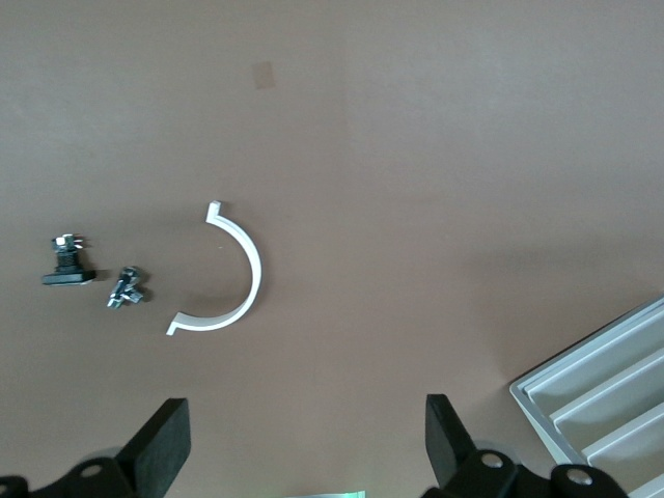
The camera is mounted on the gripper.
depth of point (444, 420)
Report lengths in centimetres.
Roughly 12.7 cm from the viewpoint.
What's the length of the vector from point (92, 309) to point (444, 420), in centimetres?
roughly 56.0 cm
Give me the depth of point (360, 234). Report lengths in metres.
Somewhere near 0.542 m.
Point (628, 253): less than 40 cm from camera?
no
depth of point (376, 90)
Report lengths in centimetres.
The camera is 49.4 cm from point (376, 90).
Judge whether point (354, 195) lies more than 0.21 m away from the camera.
yes
